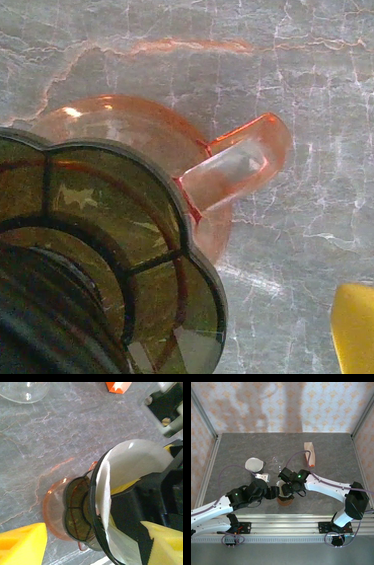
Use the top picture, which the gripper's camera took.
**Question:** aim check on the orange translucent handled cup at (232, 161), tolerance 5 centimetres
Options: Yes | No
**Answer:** Yes

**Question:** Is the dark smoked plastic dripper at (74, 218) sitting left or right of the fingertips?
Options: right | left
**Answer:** left

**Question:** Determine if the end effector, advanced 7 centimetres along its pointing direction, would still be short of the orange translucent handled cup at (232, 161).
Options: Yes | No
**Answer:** No

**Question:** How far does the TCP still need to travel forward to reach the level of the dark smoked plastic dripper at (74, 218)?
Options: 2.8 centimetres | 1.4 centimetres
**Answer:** 1.4 centimetres

